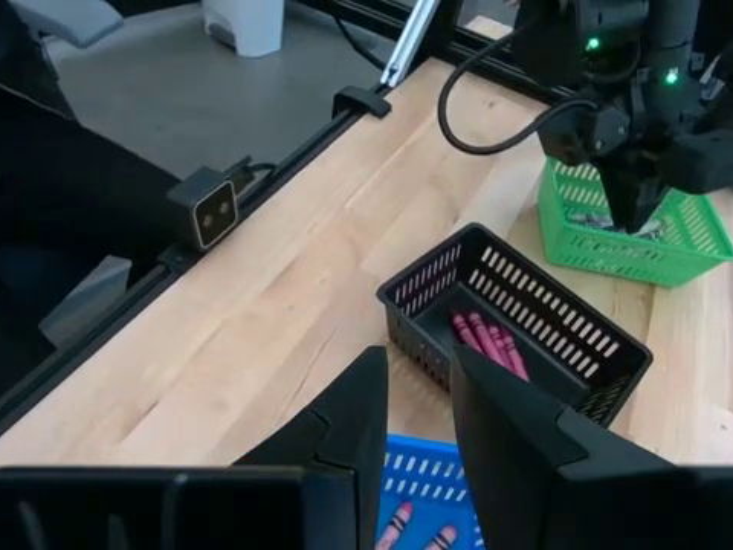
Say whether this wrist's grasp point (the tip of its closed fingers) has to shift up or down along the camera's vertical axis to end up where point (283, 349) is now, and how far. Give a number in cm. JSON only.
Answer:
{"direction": "down", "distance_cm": 3.1}

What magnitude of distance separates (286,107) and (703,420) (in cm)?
166.4

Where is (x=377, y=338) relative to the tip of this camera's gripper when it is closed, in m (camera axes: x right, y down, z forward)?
(-0.005, 0.026, 0.247)

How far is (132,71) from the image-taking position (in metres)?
1.758

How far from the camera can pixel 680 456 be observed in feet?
1.085

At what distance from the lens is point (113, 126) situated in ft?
5.069

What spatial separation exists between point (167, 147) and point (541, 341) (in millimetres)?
1440

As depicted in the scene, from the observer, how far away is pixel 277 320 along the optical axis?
35.1 cm

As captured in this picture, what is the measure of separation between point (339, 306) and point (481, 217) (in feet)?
0.578

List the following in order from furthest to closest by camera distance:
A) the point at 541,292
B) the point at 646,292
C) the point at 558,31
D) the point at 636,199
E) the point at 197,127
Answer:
1. the point at 197,127
2. the point at 646,292
3. the point at 636,199
4. the point at 541,292
5. the point at 558,31

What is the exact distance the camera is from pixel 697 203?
0.442 meters

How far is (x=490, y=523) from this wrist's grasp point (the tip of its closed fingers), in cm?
3.5

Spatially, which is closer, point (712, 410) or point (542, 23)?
point (542, 23)

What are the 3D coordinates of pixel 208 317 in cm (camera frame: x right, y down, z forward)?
(-10.9, 2.9, 34.4)

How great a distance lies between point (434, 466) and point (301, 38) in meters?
2.194

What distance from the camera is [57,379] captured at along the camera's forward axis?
0.299 metres

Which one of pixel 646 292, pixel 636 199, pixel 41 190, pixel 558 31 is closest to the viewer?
pixel 558 31

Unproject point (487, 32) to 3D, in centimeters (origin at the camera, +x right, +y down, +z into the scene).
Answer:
(17.6, -34.9, 70.6)

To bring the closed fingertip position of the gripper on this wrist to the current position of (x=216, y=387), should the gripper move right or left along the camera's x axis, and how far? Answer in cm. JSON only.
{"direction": "left", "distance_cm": 10.8}

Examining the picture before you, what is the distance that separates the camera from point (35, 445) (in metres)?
0.273

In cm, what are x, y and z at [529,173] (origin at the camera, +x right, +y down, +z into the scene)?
(17.3, -10.8, 52.0)

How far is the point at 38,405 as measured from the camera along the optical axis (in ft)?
0.942

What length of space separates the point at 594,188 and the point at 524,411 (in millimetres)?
469

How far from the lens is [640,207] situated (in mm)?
400

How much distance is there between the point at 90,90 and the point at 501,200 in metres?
1.651

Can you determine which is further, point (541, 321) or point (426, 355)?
point (541, 321)
